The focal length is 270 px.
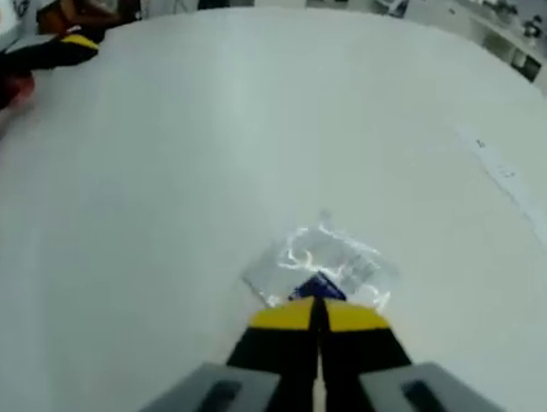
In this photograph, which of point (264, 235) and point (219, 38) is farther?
point (219, 38)

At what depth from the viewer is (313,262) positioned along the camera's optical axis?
0.143m

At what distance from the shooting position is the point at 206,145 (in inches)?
7.60

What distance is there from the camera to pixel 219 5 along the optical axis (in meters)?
0.663

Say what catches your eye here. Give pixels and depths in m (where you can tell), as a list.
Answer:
- white table [163, 198]: 0.163 m
- thin clear strip [536, 220]
- small clear plastic packet [321, 259]

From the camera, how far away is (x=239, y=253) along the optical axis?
0.144m

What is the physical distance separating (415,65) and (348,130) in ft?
0.784

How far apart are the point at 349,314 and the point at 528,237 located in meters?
0.188

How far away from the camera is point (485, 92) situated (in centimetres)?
31.1

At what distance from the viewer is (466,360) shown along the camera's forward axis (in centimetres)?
10.3

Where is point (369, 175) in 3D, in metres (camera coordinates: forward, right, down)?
(0.183, 0.067, -0.021)

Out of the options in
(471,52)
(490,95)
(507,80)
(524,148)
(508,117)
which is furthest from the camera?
(471,52)

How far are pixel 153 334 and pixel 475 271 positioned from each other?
19.0cm

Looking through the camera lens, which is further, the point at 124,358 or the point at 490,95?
the point at 490,95

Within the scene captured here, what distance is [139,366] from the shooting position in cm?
10.4

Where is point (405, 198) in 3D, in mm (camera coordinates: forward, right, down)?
(171, 90, -4)

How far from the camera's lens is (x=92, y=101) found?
0.229m

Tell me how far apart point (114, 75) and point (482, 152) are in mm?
425
